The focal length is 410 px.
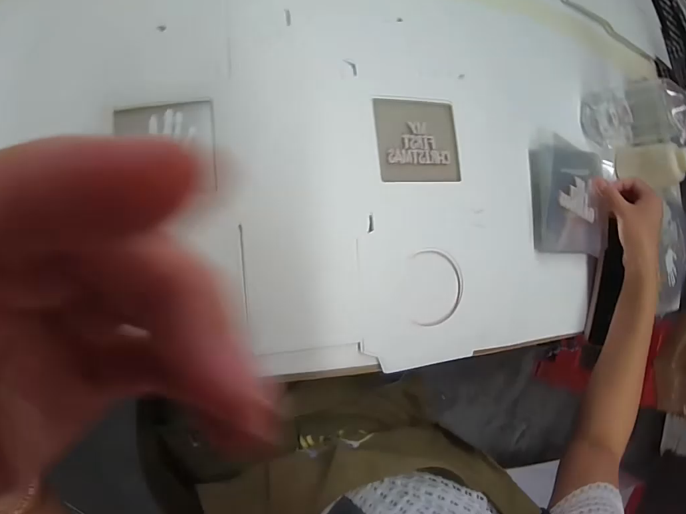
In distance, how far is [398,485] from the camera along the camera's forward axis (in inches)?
11.09

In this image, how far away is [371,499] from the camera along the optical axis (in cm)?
26.9

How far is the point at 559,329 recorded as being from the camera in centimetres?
43.5

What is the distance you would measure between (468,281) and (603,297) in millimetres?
208

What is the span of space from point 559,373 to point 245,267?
4.598 ft

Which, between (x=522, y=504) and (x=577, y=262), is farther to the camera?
(x=577, y=262)

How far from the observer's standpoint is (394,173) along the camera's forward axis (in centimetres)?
35.9

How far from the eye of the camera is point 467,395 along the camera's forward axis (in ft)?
4.246

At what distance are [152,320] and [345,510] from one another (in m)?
0.256

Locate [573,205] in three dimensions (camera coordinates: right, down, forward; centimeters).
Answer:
(26.1, -6.1, 40.8)

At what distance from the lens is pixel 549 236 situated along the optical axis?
41.3cm

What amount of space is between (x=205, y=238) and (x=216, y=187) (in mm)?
42

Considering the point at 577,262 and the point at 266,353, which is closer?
the point at 266,353

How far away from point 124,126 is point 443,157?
283mm

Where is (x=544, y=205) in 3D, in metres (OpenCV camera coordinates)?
(0.222, -0.058, 0.408)

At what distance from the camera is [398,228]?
36.4 cm

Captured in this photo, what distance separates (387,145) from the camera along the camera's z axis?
0.357m

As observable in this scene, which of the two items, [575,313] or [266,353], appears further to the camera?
[575,313]

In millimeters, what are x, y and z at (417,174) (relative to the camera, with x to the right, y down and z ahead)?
(69, -76, 367)

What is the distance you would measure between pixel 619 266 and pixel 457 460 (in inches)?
11.78

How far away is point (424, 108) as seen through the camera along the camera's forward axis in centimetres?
36.8
